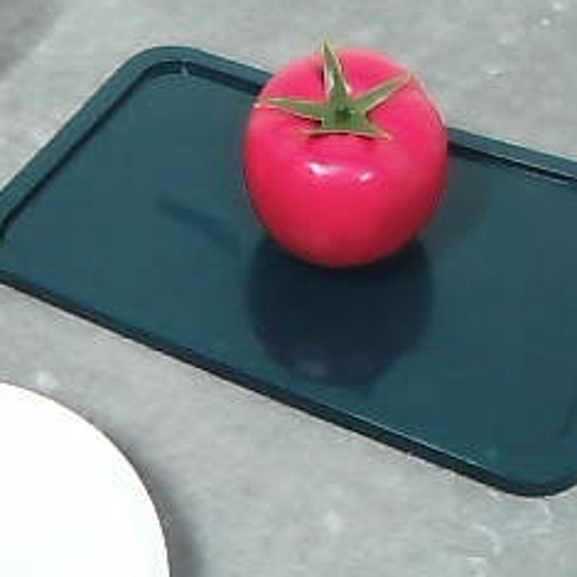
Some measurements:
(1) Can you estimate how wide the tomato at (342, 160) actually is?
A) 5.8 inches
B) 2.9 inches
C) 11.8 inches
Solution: B
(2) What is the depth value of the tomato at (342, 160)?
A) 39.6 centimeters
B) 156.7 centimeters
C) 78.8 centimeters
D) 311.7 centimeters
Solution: A
